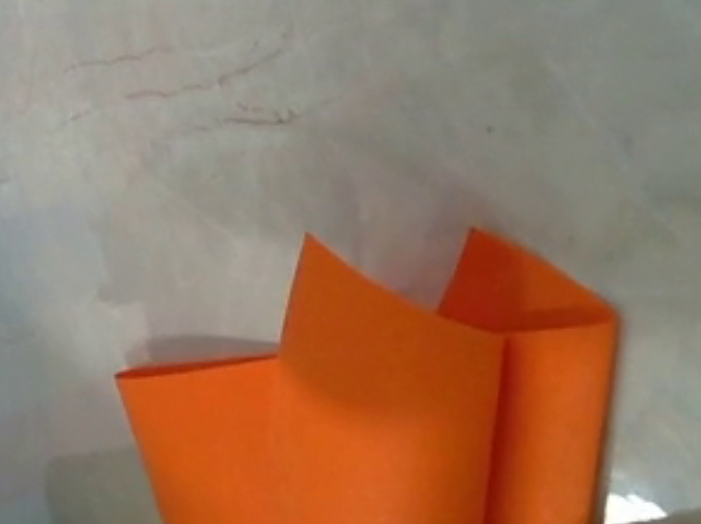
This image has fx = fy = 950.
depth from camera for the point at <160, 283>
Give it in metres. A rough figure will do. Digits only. 0.13
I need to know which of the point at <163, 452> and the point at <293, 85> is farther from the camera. point at <163, 452>
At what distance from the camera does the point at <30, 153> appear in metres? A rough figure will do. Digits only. 0.14
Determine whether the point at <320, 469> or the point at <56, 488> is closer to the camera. point at <320, 469>
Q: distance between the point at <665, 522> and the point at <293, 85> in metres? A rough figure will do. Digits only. 0.06
